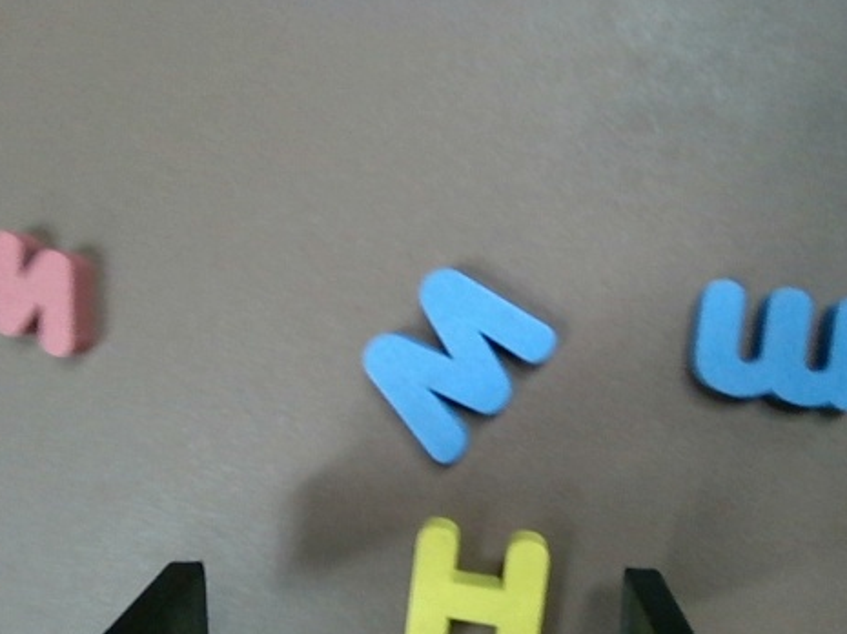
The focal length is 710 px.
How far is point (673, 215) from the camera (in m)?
0.157
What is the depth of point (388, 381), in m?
0.158
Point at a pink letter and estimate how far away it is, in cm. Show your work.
Pixel: (24, 290)
Edge pixels: (11, 336), (48, 249)
Apparent span = sqrt((48 - 11)**2 + (336 - 249)**2) = 95 px
Real span ~ 2.3 cm
Depth = focal length * real span / apparent span = 710 * 2.3 / 95 = 17.2 cm
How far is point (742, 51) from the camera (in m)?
0.155
